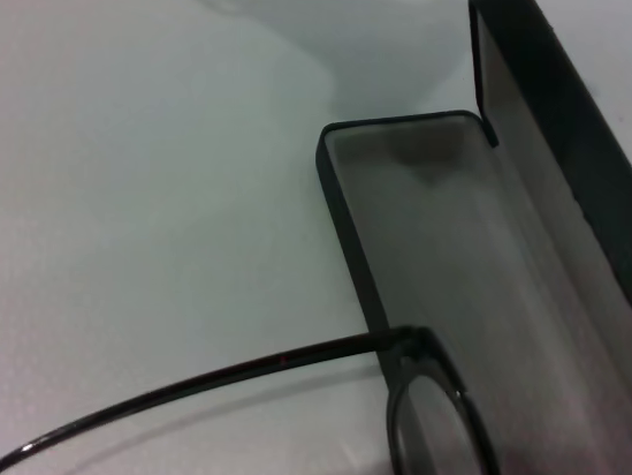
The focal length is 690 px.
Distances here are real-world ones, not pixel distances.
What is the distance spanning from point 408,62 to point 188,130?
9.9cm

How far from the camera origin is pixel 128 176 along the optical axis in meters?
0.246

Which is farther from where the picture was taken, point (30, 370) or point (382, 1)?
point (382, 1)

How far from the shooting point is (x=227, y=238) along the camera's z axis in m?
0.242

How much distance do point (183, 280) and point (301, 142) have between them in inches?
2.86

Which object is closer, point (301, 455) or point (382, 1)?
point (301, 455)

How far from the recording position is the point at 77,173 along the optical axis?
9.54 inches

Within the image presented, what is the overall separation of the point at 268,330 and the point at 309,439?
0.120ft

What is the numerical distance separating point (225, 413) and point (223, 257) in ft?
0.171

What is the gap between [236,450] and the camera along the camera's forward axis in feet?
0.698

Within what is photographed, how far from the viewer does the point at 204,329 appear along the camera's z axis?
226 mm

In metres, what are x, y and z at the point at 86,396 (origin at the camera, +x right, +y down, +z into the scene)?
(-0.069, 0.048, 0.210)

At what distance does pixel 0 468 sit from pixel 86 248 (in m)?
0.071

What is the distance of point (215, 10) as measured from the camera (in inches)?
11.37

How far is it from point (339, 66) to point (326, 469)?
158mm

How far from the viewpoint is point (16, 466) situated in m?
0.198

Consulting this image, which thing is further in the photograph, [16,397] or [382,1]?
[382,1]

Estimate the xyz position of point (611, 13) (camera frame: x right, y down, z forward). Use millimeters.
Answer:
(141, -107, 337)

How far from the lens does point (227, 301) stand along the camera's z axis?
232mm

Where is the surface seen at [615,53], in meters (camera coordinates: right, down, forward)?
(0.136, -0.084, 0.323)

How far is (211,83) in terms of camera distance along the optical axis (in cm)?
27.1
